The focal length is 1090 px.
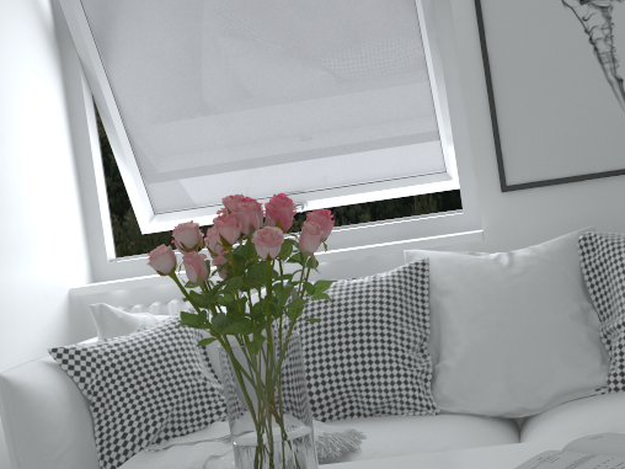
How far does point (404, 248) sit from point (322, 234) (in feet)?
4.67

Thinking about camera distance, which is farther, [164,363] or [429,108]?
[429,108]

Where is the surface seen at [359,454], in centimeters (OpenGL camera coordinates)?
(12, -55, -272)

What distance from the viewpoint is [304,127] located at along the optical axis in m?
4.08

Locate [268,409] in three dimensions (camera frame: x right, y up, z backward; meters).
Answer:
(-0.08, -0.33, -2.10)

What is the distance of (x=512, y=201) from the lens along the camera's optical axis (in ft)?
11.7

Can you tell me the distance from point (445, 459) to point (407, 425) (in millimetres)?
661

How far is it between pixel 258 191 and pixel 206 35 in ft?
2.17

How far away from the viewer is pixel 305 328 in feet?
10.6

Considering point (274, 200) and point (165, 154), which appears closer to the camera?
point (274, 200)

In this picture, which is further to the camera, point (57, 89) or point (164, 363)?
point (57, 89)

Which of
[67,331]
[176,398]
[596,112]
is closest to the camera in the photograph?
[176,398]

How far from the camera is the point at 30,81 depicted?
3.72 metres

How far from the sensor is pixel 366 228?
12.5 ft

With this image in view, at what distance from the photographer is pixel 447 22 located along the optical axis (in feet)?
12.2

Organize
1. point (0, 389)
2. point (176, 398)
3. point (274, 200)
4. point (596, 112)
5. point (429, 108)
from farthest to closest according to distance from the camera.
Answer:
point (429, 108) → point (596, 112) → point (176, 398) → point (0, 389) → point (274, 200)

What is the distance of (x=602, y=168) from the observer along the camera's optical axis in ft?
11.5

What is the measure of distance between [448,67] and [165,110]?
109cm

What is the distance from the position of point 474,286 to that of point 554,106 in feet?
2.46

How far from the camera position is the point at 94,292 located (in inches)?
149

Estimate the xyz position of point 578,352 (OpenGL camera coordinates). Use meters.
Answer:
(0.73, -0.33, -2.98)

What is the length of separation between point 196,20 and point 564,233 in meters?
1.49

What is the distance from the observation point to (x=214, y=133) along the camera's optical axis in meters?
4.13
